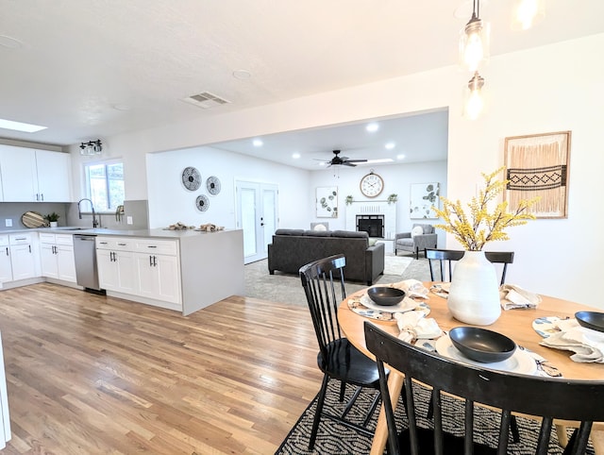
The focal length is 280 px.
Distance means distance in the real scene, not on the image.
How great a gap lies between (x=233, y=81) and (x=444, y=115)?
2901mm

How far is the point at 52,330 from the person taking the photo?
114 inches

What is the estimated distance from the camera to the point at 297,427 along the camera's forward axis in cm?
160

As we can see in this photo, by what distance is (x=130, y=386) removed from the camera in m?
1.99

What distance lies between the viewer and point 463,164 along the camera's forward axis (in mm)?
2482

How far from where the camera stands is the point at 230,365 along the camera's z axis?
2248 mm

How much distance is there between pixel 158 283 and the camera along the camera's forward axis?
346 centimetres

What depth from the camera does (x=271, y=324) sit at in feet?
9.98

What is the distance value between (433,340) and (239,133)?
3.25m

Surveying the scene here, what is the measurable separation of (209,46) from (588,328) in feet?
8.93

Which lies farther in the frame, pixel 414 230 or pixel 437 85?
pixel 414 230

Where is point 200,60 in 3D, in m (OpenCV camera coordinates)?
(-0.84, -1.38, 2.33)

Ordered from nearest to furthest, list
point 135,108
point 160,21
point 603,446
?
1. point 603,446
2. point 160,21
3. point 135,108

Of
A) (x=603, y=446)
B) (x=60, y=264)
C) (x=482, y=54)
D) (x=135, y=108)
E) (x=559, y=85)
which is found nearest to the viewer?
(x=603, y=446)

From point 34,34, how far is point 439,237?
8263 millimetres

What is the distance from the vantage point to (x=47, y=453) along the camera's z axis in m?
1.46

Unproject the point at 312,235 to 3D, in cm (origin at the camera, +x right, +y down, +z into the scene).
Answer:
(20, 15, 512)

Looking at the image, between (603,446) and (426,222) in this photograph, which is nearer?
(603,446)

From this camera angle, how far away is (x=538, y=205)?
7.44 ft

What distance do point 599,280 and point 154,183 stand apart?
5.31m

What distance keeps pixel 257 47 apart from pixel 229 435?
261 cm

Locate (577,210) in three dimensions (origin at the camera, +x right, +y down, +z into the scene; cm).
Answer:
(213, -14, 217)

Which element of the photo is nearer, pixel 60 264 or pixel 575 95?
pixel 575 95
